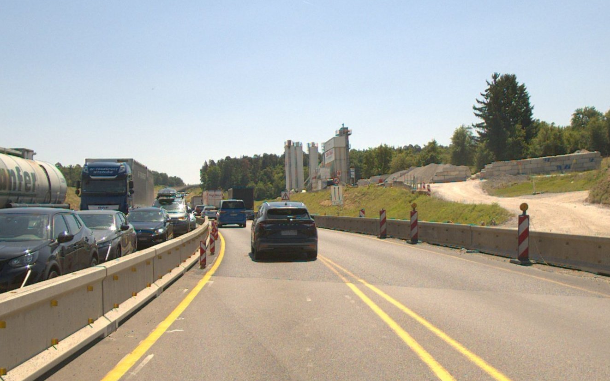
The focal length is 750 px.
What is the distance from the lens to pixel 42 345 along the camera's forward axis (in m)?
6.96

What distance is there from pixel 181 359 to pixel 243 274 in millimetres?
9202

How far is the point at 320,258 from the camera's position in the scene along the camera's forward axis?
69.7ft

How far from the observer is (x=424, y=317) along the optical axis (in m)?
10.2

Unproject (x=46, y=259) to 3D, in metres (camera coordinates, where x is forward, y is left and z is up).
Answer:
(10.68, 3.68, -0.94)

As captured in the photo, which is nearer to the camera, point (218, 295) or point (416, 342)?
point (416, 342)

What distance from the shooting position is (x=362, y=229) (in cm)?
3839

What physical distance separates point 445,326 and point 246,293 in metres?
4.89

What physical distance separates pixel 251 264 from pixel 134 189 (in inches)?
942

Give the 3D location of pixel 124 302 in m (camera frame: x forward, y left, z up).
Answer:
(10.53, 2.54, -1.50)

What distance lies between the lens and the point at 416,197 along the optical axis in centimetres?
7386

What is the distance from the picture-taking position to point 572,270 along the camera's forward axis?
16.5m

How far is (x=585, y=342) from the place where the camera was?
8219 millimetres

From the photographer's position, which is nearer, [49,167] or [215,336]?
[215,336]

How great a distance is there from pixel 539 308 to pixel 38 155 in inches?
728

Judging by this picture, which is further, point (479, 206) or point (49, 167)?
point (479, 206)

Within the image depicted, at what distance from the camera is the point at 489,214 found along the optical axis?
170 ft

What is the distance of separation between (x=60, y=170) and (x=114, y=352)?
19569mm

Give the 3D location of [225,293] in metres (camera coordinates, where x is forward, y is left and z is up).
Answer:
(13.26, 1.42, -1.75)

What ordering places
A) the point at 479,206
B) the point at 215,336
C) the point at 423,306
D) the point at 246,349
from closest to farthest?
1. the point at 246,349
2. the point at 215,336
3. the point at 423,306
4. the point at 479,206

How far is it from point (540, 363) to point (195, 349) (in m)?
3.67

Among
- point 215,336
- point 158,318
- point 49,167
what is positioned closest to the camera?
point 215,336

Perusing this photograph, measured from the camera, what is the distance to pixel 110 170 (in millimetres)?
39969
